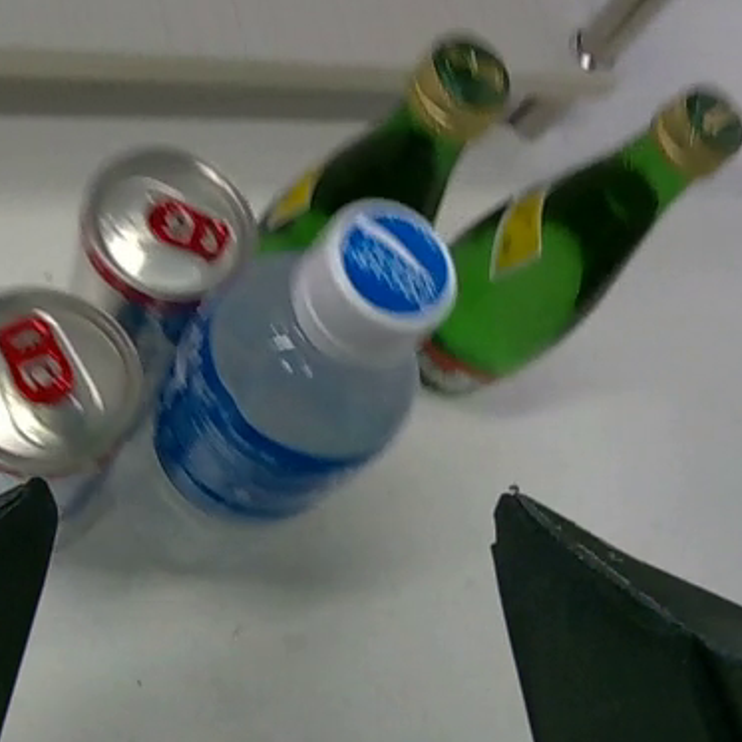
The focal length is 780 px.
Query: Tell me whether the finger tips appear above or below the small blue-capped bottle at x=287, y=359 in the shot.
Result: below
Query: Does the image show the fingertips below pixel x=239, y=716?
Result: no
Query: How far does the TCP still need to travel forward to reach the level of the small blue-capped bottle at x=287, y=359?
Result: approx. 1.6 in
